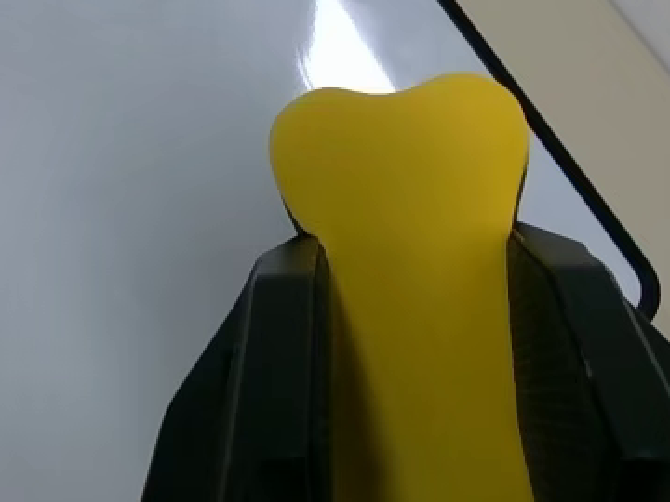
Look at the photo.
true distance the eraser at (x=408, y=356) to pixel (x=287, y=251): 0.02 m.
viewer distance to pixel (x=287, y=251): 0.09 m.
estimated depth of the eraser at (x=408, y=356): 0.10 m.
pixel (x=631, y=447) camera depth: 0.06 m.
sensor-to-pixel (x=401, y=162) distance: 0.10 m.
